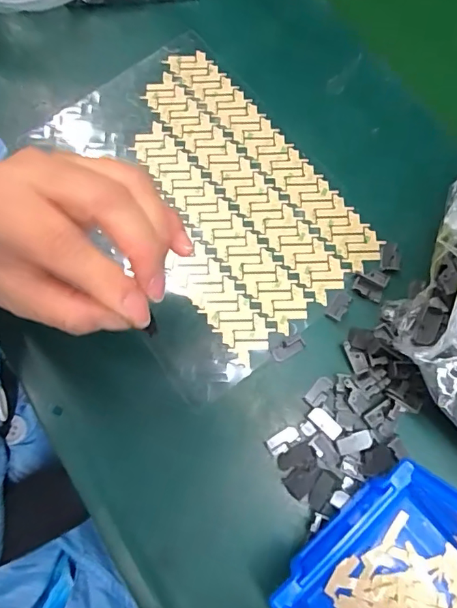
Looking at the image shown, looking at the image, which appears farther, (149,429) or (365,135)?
(365,135)

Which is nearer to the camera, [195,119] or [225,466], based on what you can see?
[225,466]

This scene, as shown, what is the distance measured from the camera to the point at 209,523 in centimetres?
29.4

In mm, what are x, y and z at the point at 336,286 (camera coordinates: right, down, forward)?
(75, -13, 323)

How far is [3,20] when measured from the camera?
1.224 ft

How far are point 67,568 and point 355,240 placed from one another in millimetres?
321

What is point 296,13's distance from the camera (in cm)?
37.6

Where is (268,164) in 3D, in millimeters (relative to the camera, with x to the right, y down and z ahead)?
(30, -107, 345)

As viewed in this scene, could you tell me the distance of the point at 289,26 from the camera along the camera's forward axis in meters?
0.375

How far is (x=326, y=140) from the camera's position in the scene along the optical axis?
34.6 centimetres

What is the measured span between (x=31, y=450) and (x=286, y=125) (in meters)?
0.303

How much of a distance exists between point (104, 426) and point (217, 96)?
0.258 metres

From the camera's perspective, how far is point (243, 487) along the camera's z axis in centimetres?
29.8

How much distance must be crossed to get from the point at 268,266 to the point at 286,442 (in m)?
0.116

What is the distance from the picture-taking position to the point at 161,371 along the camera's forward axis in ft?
1.021

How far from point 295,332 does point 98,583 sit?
26.2cm

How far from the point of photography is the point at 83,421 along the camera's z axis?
0.304 m

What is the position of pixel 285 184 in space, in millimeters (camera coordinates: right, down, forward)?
(42, -90, 340)

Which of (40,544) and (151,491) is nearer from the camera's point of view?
(151,491)

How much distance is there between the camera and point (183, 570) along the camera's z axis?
0.937 ft

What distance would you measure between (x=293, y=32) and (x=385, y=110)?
0.344 feet
